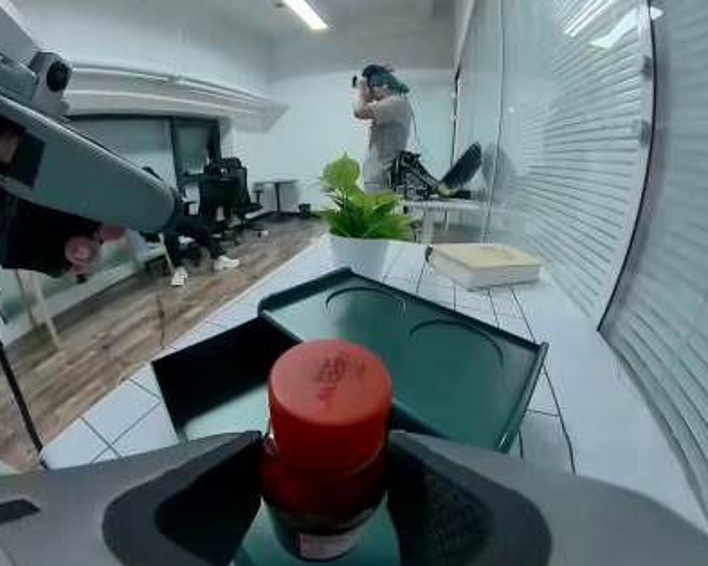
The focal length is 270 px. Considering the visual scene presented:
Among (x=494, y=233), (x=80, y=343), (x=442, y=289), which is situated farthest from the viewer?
(x=80, y=343)

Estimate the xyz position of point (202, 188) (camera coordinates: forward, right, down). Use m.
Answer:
(2.655, -1.640, -1.071)

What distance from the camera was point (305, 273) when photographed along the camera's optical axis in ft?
1.766

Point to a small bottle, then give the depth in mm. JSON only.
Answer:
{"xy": [326, 447], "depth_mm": 64}

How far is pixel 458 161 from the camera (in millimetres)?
1552

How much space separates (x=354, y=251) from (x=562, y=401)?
0.343 metres

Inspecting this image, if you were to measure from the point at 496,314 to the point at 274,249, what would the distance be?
3.350 meters

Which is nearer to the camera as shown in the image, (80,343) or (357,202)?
(357,202)

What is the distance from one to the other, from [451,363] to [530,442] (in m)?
0.116

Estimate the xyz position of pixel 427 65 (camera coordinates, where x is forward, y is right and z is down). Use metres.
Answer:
(3.354, 1.119, -3.117)

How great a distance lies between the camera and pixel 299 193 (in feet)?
15.732

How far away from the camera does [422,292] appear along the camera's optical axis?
0.477 meters

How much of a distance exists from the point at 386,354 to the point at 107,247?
3563 millimetres

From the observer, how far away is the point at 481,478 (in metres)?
0.059

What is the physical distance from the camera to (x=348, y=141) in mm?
4161

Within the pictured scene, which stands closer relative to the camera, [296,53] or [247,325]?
[247,325]

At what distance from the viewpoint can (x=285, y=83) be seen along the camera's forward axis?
13.226 feet

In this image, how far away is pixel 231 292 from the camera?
7.425 ft
